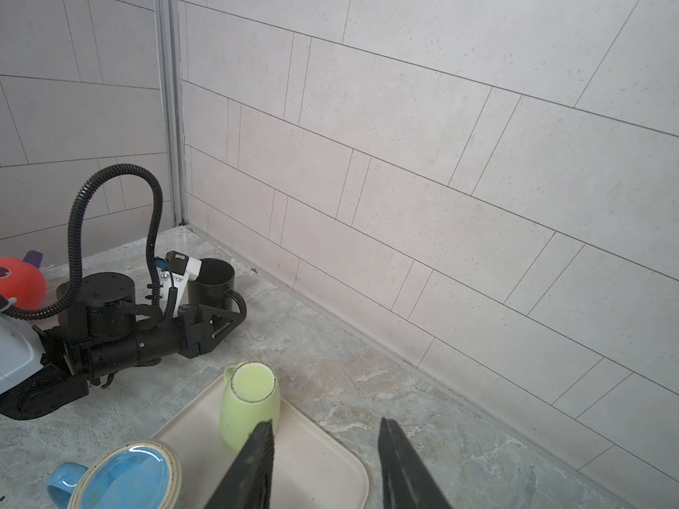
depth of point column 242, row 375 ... 0.361 m.
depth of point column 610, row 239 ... 0.406 m.
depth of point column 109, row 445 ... 0.347 m.
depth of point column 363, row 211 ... 0.550 m.
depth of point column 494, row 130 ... 0.419 m.
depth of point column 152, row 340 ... 0.338 m.
